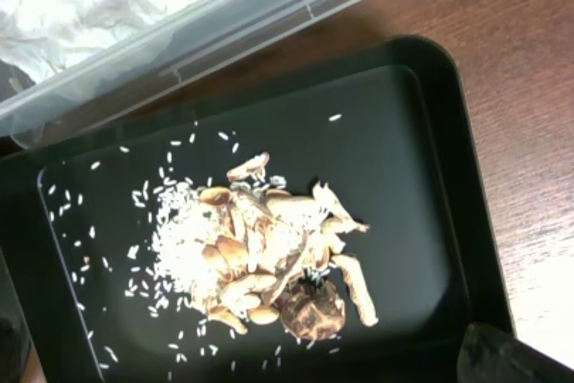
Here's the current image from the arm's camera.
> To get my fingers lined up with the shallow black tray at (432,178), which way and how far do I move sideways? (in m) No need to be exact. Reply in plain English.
0.11 m right, more or less.
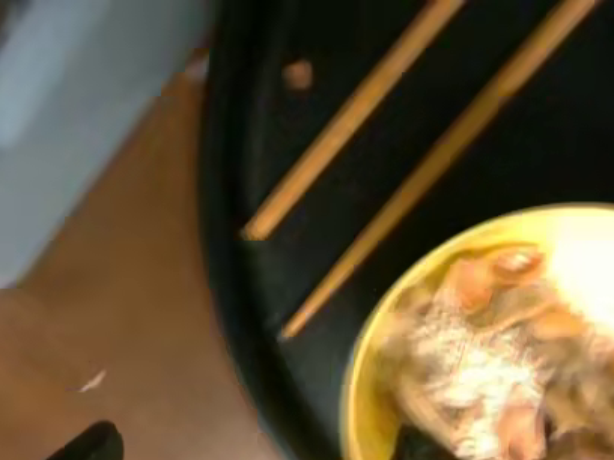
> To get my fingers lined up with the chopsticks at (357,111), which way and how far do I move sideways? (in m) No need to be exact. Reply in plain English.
0.04 m right, more or less.
